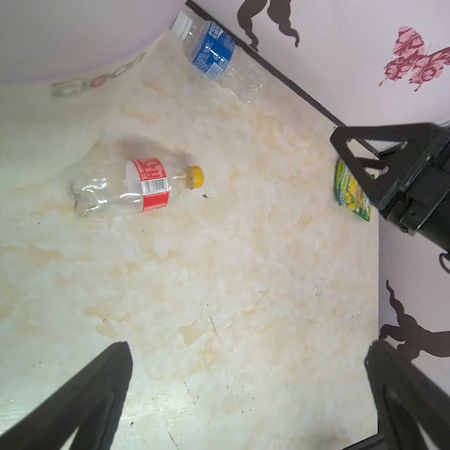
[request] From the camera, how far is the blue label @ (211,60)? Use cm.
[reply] Relative to the camera, the blue label @ (211,60) sits at a depth of 38.7cm.
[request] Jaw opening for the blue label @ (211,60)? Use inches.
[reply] Edge to edge, the blue label @ (211,60) spans 1.8in.
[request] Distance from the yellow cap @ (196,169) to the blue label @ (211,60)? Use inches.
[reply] The blue label @ (211,60) and the yellow cap @ (196,169) are 6.6in apart.
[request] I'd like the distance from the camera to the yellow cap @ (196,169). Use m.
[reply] In camera coordinates, the yellow cap @ (196,169) has a depth of 0.355m.
